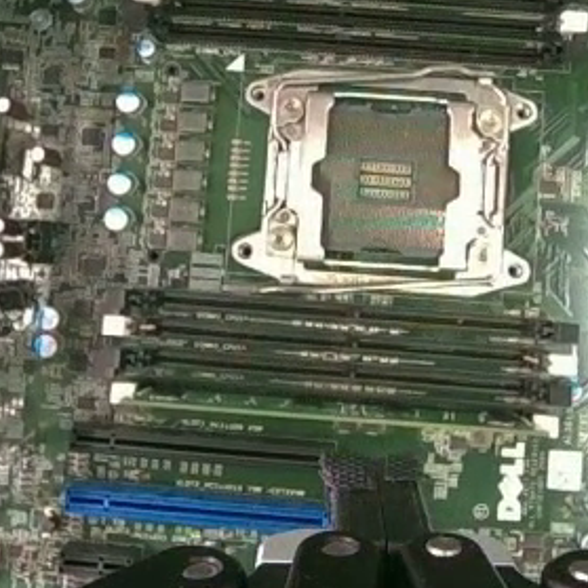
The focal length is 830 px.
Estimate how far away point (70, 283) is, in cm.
29.3
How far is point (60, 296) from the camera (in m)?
0.293
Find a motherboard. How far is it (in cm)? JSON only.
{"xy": [300, 203], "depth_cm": 28.9}
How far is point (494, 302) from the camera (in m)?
0.288
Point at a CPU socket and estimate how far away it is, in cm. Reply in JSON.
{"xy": [388, 161], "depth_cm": 29.2}
